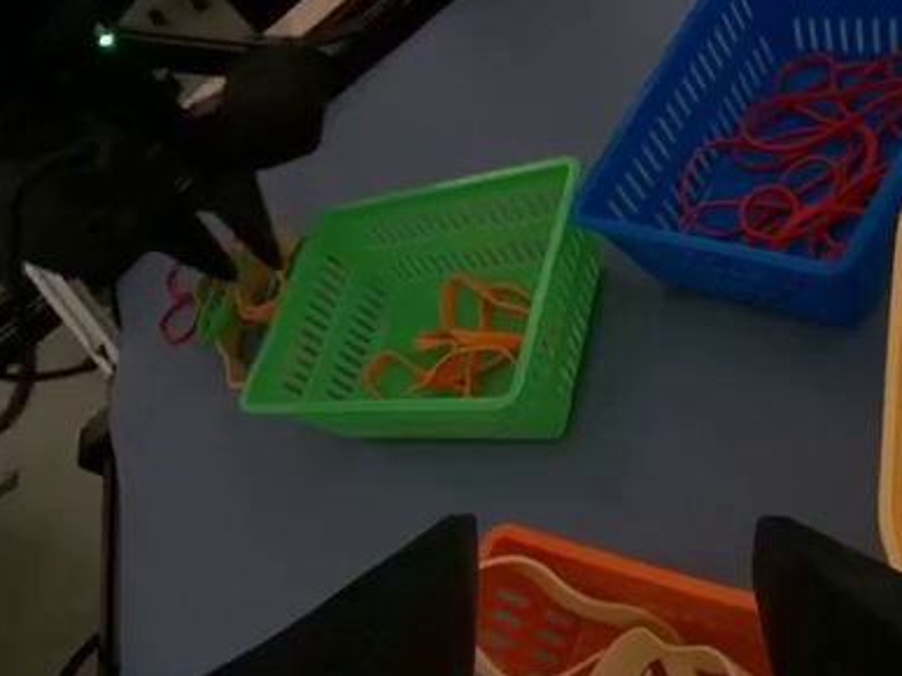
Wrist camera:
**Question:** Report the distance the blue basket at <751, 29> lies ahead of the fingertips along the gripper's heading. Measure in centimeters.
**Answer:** 27.2 cm.

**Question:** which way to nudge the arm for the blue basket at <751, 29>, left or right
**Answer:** Right.

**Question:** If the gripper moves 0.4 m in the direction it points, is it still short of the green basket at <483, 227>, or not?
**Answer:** No.

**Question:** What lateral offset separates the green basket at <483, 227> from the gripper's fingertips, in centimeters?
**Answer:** Left: 4.3 cm.

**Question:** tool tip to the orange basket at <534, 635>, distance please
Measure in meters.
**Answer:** 0.158 m.

